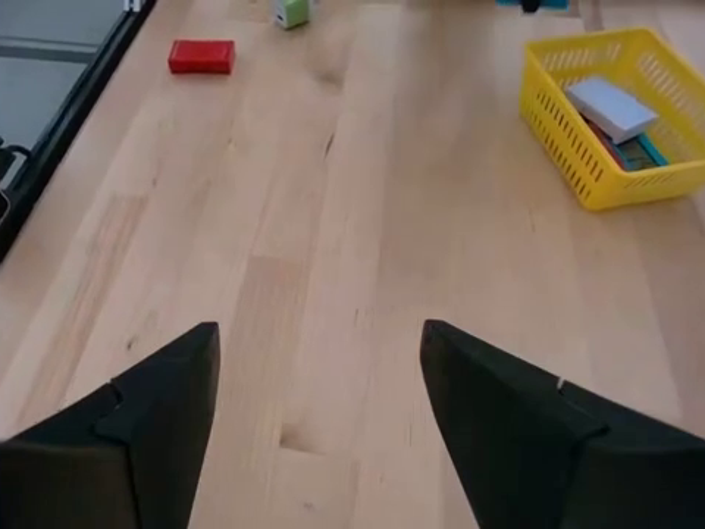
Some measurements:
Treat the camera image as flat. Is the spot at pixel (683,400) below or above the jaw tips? Below
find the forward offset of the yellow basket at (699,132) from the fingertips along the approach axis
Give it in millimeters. 280 mm
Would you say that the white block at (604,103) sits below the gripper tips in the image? No
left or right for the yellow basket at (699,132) Right
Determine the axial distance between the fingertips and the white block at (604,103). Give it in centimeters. 30.8 cm
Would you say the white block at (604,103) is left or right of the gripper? Right
